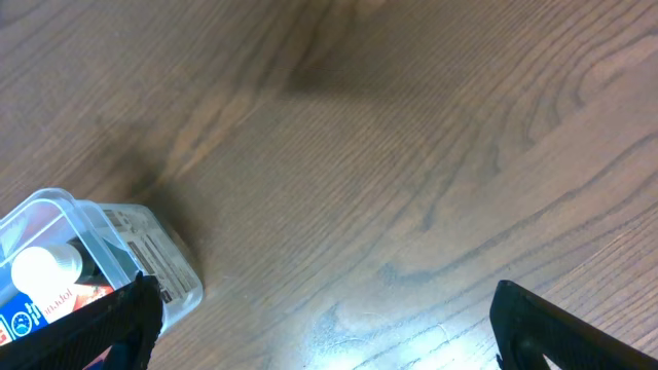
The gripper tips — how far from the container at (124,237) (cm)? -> The gap is 20.9 cm.
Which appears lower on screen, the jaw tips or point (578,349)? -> In the 2D image, point (578,349) appears lower than the jaw tips.
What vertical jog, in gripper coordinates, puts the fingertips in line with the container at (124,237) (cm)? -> The up/down offset of the container at (124,237) from the tool axis, in gripper coordinates, is 6.6 cm down.
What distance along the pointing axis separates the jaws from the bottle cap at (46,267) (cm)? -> 8.6 cm ahead.
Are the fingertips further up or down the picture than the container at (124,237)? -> In the picture, the fingertips appear further down.
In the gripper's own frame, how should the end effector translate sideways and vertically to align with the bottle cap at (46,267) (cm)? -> It's 16.8 cm left and 5.7 cm down in the gripper's frame.
